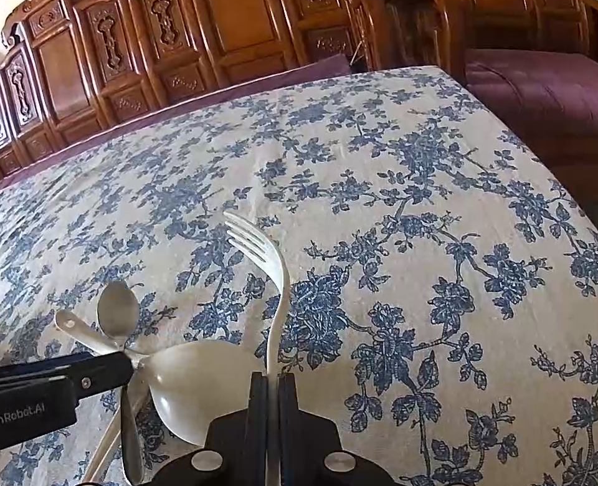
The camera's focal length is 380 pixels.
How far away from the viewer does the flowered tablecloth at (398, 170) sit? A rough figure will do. 0.30 m
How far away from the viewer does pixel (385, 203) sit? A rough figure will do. 0.27 m
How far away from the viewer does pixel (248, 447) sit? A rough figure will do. 0.08 m
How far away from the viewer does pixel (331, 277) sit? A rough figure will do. 0.22 m
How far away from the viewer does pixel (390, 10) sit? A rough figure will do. 0.54 m
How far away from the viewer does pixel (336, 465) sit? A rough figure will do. 0.07 m
